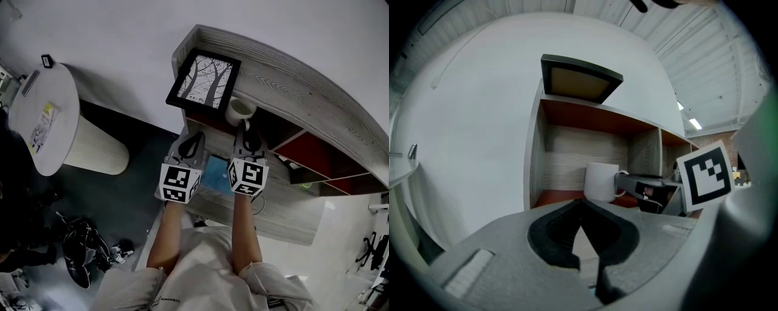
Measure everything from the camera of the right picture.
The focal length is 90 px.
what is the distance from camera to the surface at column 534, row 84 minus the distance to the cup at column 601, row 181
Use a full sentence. From the viewpoint, the surface at column 534, row 84 is farther than the cup at column 601, row 181 by approximately 0.074 m.
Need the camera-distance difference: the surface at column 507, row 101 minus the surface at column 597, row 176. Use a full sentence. The difference in camera distance, the surface at column 507, row 101 minus the surface at column 597, row 176, is 0.045 m.
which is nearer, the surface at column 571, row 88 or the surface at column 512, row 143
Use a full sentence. Of the surface at column 571, row 88 and the surface at column 512, row 143, the one in front from the camera's view is the surface at column 571, row 88.
